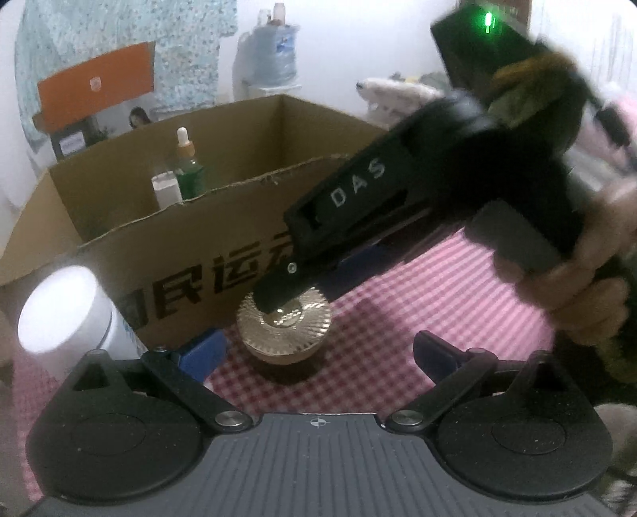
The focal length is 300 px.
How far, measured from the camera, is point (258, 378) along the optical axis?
0.580 feet

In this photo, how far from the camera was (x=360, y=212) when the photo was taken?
0.303 feet

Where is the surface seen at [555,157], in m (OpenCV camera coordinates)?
(0.088, -0.039, 0.080)

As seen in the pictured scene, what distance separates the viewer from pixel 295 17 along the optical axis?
137.7 cm

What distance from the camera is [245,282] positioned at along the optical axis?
0.610ft

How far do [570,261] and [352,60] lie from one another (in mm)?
2230

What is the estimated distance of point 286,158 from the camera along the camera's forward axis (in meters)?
0.381

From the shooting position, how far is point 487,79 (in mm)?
94

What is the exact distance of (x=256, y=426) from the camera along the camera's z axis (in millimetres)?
59

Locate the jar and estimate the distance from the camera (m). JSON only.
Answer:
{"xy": [284, 333], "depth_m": 0.153}

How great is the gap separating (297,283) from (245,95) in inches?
72.66

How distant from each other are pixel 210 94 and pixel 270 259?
68.55 inches

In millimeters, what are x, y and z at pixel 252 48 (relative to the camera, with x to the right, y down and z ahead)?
(-396, -1245, 1396)

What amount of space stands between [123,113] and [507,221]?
1.161 meters

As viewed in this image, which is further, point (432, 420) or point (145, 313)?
point (145, 313)

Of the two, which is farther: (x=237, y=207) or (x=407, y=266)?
(x=407, y=266)

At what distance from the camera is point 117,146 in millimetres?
246

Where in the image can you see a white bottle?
(65,313)

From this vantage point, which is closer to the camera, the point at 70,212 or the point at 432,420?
the point at 432,420
